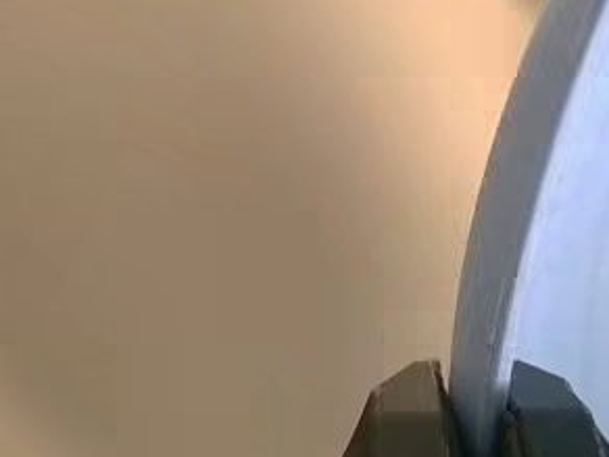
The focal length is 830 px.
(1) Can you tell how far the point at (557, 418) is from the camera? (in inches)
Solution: Roughly 3.0 inches from the viewpoint.
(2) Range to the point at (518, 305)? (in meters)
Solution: 0.077 meters from the camera.
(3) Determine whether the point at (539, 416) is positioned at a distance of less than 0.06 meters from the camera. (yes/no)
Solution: No
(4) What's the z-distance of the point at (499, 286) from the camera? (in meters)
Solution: That's 0.077 meters.
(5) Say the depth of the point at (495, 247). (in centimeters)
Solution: 8.0 centimeters.
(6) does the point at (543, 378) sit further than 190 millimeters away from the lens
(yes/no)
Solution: No
